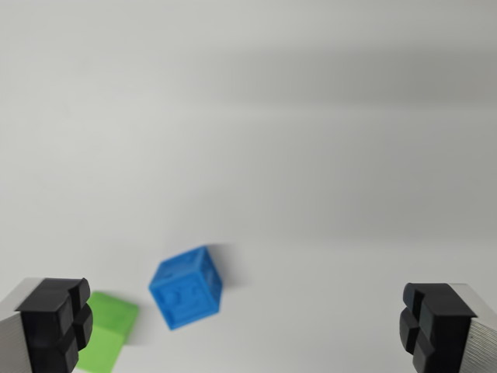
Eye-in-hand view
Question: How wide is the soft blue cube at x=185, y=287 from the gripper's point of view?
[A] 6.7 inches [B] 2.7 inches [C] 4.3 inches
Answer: [B]

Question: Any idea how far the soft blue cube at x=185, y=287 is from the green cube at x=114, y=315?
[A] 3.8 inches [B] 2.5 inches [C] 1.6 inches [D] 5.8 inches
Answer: [A]

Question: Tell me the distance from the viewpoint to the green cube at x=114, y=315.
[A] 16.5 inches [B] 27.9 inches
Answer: [A]

